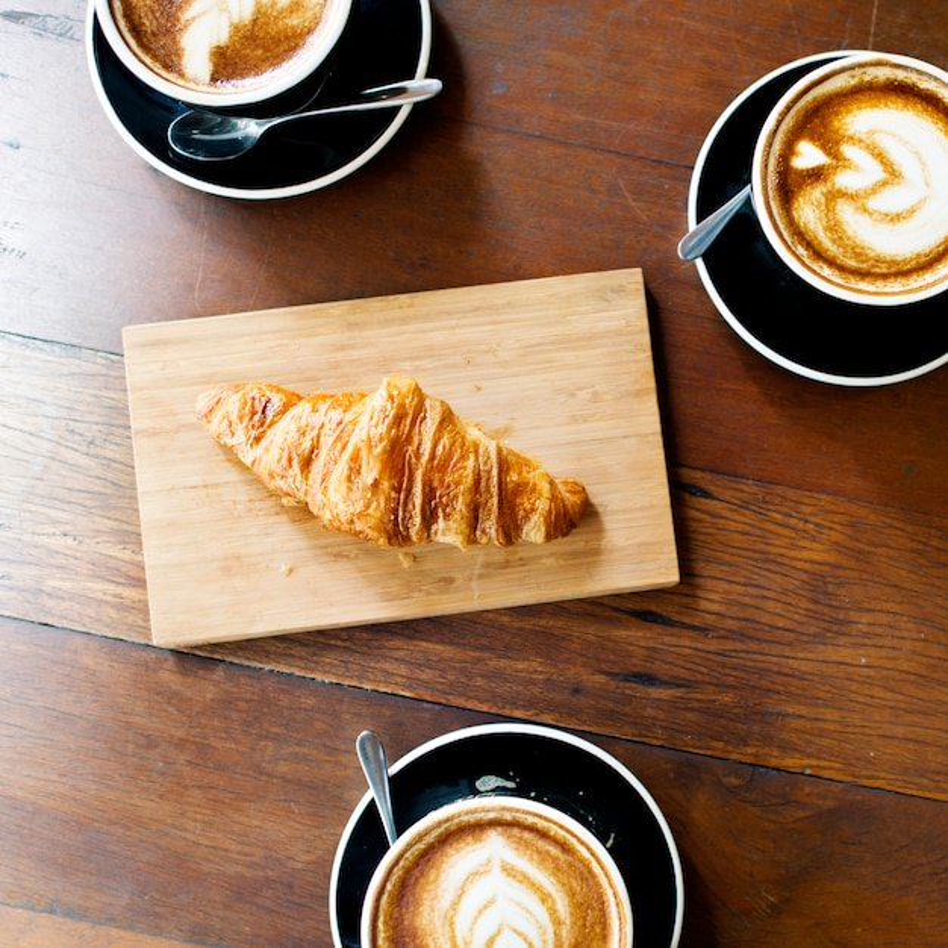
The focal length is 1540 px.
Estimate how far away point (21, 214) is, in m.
0.716
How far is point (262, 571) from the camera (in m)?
0.696
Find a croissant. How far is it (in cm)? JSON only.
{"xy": [391, 467], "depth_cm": 65.2}
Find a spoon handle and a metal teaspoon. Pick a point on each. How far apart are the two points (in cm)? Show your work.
Spoon handle: pixel (376, 99), depth ~ 66.6 cm
Metal teaspoon: pixel (247, 130), depth ~ 65.9 cm
Gap in the image plane ~ 5.7 cm
Depth gap = 66.6 - 65.9 = 0.7 cm
Total distance = sqrt(gap in the image plane**2 + depth gap**2) = sqrt(5.7**2 + 0.7**2) = 5.7 cm
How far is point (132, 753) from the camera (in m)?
0.716
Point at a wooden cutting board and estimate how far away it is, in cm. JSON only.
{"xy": [456, 356], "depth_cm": 69.8}
